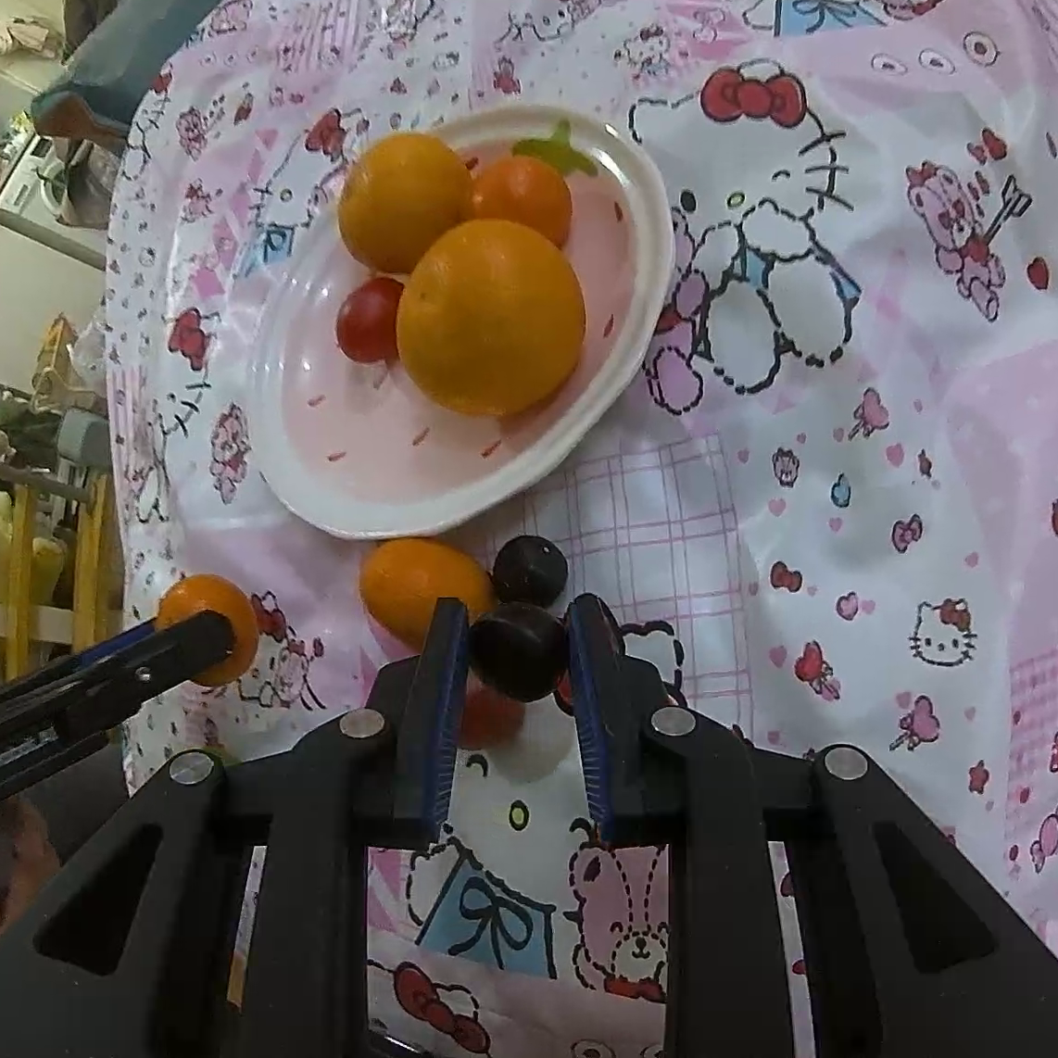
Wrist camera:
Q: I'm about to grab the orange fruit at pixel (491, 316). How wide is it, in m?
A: roughly 0.059 metres
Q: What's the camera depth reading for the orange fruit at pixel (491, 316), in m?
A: 0.160 metres.
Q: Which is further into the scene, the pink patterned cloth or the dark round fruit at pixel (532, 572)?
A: The dark round fruit is the farther one.
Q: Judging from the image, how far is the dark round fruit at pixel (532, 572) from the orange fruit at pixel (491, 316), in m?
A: Estimated: 0.076 metres.
